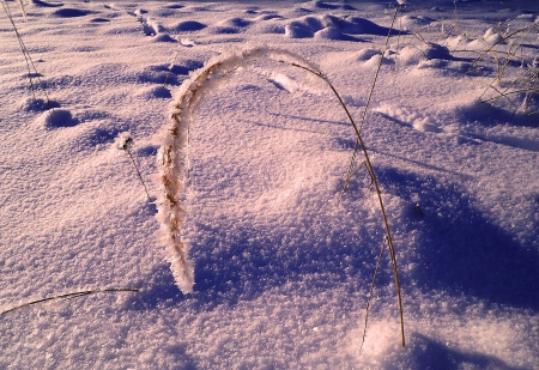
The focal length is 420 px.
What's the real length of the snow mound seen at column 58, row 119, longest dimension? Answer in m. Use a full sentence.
The maximum extent of the snow mound seen at column 58, row 119 is roughly 0.065 meters.
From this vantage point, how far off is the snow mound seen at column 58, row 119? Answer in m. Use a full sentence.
In camera coordinates, the snow mound seen at column 58, row 119 has a depth of 0.697 meters.
